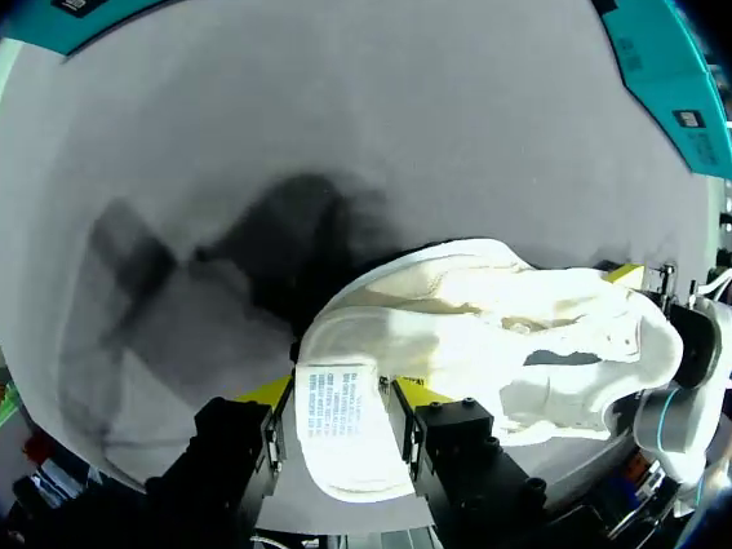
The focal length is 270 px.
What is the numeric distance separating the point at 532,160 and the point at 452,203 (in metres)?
0.079

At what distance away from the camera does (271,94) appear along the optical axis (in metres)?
0.134

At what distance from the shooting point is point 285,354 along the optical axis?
0.177 m

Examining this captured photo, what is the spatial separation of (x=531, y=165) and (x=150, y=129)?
274 millimetres

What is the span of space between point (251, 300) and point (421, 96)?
171 millimetres

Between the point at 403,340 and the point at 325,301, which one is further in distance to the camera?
the point at 325,301

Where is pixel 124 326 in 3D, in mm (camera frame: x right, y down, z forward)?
(-199, 42, 157)

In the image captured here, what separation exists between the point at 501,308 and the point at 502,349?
0.102 feet

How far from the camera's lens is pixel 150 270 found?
15.1cm

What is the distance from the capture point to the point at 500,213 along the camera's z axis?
16.9 cm

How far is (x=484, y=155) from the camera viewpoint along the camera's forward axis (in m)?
0.158

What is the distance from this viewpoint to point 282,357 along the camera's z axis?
0.177 meters

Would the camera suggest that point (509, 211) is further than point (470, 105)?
Yes

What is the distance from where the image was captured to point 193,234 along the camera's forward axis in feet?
0.492

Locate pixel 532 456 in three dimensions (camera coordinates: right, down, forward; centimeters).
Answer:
(22.6, 24.1, 25.4)

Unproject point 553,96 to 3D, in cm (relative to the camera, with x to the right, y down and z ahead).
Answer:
(15.6, -14.7, 14.9)

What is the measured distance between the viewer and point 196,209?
146mm

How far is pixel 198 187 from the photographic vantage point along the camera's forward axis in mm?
143

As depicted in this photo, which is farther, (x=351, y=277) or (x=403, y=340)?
(x=351, y=277)

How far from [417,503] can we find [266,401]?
0.962ft

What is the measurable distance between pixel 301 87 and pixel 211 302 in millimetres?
151
